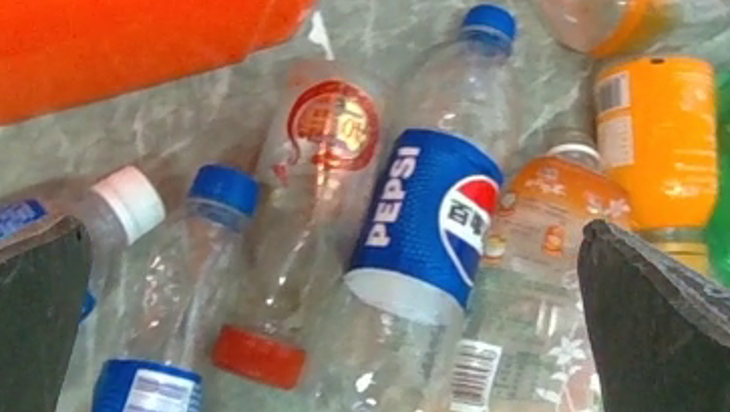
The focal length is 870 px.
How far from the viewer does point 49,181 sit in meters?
0.41

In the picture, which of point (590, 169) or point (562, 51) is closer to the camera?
point (590, 169)

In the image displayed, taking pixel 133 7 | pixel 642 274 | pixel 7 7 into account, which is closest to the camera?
pixel 642 274

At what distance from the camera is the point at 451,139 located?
0.41 meters

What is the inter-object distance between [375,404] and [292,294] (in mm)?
59

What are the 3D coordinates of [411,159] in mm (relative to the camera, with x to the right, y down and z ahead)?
(22, -22, 413)

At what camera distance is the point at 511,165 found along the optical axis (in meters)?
0.45

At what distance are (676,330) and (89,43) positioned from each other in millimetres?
322

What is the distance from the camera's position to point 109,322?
0.40m

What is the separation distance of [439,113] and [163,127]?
13.9 centimetres

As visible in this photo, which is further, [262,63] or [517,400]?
[262,63]

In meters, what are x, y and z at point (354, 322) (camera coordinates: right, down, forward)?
(-0.004, 0.049, 0.377)

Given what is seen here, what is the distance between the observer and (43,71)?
380 mm

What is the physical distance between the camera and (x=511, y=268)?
16.43 inches

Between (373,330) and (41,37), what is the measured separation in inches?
7.24

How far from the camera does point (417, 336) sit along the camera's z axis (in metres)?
0.38

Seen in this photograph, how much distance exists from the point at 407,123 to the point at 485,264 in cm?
7.8

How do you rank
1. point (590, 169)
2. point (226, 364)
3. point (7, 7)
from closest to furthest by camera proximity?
1. point (7, 7)
2. point (226, 364)
3. point (590, 169)

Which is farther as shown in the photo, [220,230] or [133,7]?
[220,230]

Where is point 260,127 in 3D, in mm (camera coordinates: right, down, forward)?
(-54, -41, 450)

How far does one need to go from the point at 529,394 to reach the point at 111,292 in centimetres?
19.3

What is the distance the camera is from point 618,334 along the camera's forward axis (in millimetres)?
126

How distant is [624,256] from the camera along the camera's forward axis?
12.5cm
